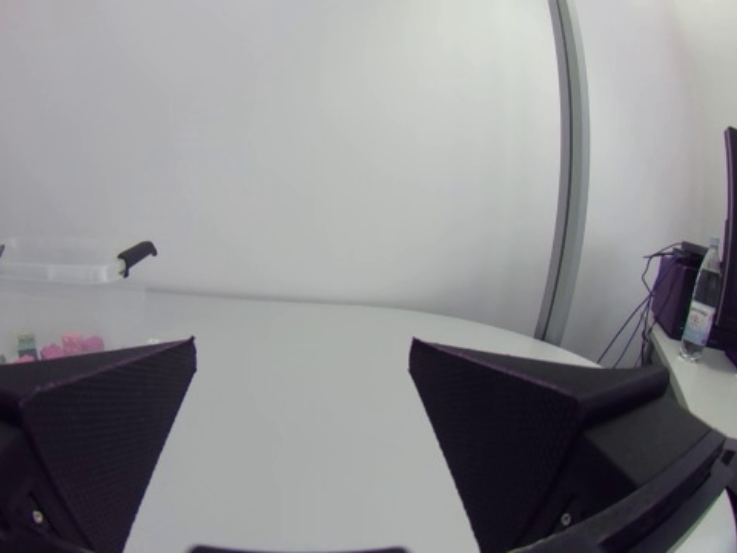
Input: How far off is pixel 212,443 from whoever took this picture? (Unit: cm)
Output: It's 30.8 centimetres away.
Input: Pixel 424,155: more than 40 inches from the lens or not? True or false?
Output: False.
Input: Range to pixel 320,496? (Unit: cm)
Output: The depth is 26.8 centimetres.
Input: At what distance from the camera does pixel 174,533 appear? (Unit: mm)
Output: Looks like 188 millimetres.
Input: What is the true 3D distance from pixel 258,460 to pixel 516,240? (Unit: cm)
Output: approx 82.0 centimetres
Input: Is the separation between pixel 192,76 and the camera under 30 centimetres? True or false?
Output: False.
